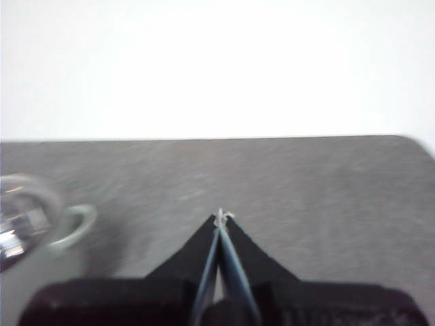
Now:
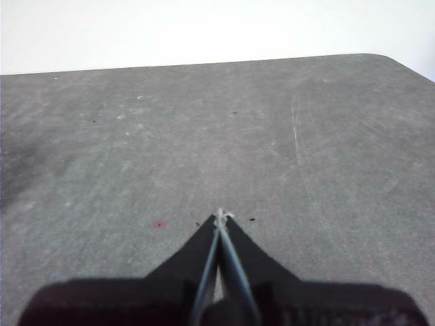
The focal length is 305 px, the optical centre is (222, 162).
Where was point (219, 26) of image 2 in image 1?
[266, 110]
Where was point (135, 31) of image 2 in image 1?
[196, 113]
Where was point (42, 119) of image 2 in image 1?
[124, 196]
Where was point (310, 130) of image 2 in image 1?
[341, 227]
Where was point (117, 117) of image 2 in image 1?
[181, 198]
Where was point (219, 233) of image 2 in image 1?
on the gripper
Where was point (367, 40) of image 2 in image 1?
[401, 124]
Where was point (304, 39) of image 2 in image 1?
[342, 122]
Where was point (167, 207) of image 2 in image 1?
hidden
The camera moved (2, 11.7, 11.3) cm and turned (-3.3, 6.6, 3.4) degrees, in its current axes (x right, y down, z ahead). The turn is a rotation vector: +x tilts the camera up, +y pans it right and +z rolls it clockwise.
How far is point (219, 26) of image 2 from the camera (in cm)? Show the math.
Same point in image 1: (266, 110)
Lens distortion: small
With the camera's turn undone = (266, 110) rotated by (3.3, -6.6, -3.4) degrees = (227, 91)
Shift in y = 91 - 26 = 65 px
Pixels from centre = 91 - 162 = -71 px
Depth = (focal length · move down - pixels from centre · move ahead) / shift = (305 · 11.7 - (-71) · 11.3) / 65 = (3568.5 - (-802.3)) / 65 = 4370.8 / 65 = 67.2 cm
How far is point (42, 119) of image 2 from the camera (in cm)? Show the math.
Same point in image 1: (124, 196)
Lens distortion: small
With the camera's turn undone = (124, 196) rotated by (3.3, -6.6, -3.4) degrees = (86, 186)
Shift in y = 186 - 119 = 67 px
Pixels from centre = 186 - 162 = 24 px
Depth = (focal length · move down - pixels from centre · move ahead) / shift = (305 · 11.7 - 24 · 11.3) / 67 = (3568.5 - 271.2) / 67 = 3297.3 / 67 = 49.2 cm
